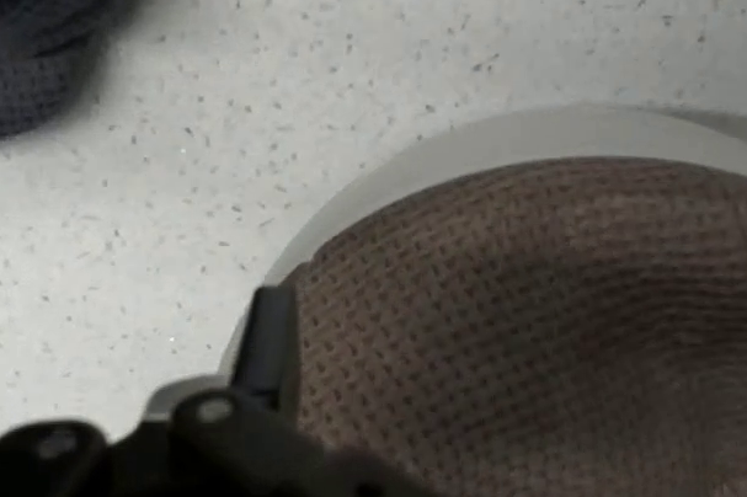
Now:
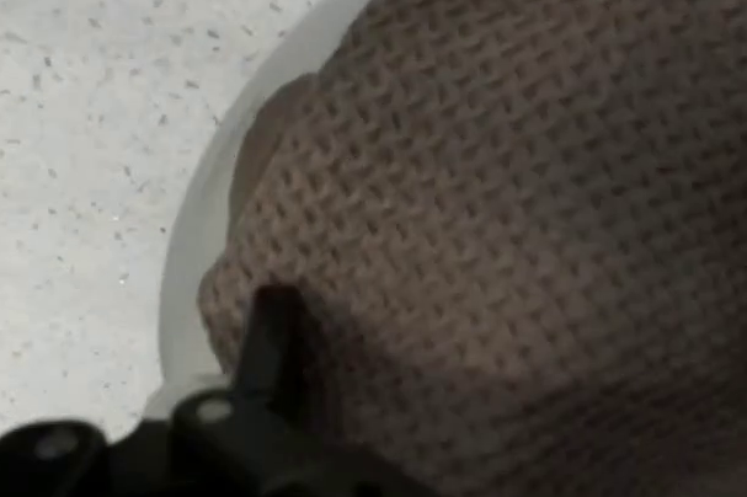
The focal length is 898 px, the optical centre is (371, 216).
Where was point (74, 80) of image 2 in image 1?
[136, 244]
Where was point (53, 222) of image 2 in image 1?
[125, 344]
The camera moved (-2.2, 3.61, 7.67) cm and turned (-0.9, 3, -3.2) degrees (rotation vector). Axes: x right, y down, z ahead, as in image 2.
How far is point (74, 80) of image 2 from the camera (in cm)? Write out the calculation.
Same point in image 1: (136, 244)
Lens distortion: small
With the camera's turn undone = (136, 244) rotated by (0.9, -3, 3.2) degrees = (84, 216)
Parallax in y = 216 − 80 = 136 px
Pixels from centre = 216 − 216 = 0 px
Depth = (focal length × move down − pixels from centre × move ahead) / parallax = (898 × 3.61 − 0 × 7.67) / 136 = (3241.78 − 0) / 136 = 3241.78 / 136 = 23.8 cm
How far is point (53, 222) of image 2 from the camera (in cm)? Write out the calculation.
Same point in image 1: (125, 344)
Lens distortion: small
With the camera's turn undone = (125, 344) rotated by (0.9, -3, 3.2) degrees = (68, 316)
Parallax in y = 316 − 222 = 94 px
Pixels from centre = 316 − 216 = 100 px
Depth = (focal length × move down − pixels from centre × move ahead) / parallax = (898 × 3.61 − 100 × 7.67) / 94 = (3241.78 − 767) / 94 = 2474.78 / 94 = 26.3 cm
